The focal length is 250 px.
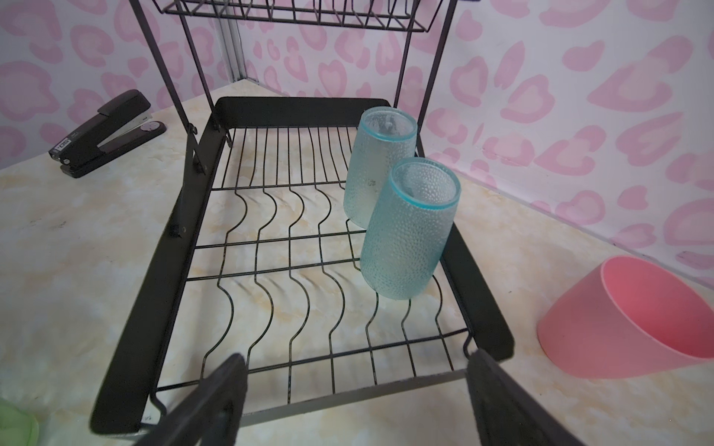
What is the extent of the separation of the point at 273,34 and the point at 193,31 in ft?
0.59

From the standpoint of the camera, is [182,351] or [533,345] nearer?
[182,351]

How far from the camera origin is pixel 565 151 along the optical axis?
36.8 centimetres

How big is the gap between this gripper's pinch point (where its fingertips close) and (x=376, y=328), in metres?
0.15

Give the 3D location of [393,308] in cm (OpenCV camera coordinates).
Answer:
(3.9, 8.0, 25.3)

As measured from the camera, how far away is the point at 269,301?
0.820ft

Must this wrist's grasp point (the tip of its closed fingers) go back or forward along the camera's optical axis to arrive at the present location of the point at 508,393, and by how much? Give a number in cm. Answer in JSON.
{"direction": "back", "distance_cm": 2.8}

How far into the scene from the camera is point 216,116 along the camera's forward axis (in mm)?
364

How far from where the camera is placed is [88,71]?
17.49 inches

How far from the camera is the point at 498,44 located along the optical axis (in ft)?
1.13

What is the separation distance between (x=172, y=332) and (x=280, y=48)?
0.56m

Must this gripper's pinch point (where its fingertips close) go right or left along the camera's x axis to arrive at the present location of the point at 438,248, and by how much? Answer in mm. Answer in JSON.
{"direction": "right", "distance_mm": 71}

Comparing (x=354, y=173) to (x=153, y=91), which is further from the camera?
(x=153, y=91)

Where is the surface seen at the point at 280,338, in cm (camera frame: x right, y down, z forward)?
(-6.8, 9.8, 22.9)

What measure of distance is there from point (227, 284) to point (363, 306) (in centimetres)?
14.1

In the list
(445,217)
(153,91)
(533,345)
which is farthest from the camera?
(153,91)

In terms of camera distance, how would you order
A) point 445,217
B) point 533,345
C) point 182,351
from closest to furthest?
point 445,217
point 182,351
point 533,345

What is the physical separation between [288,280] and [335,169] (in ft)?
0.61

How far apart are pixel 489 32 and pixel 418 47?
10.3 cm

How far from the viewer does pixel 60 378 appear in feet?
0.70

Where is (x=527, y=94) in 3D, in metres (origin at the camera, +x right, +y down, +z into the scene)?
(0.248, -0.175, 0.358)

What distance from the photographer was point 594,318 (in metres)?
0.20

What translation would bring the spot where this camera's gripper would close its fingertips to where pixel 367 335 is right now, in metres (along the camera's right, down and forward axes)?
(0.012, 0.047, 0.138)

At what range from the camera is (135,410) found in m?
0.17

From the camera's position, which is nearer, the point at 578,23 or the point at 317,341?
the point at 317,341

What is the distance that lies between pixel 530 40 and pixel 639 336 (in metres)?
0.34

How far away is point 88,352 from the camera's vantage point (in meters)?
0.23
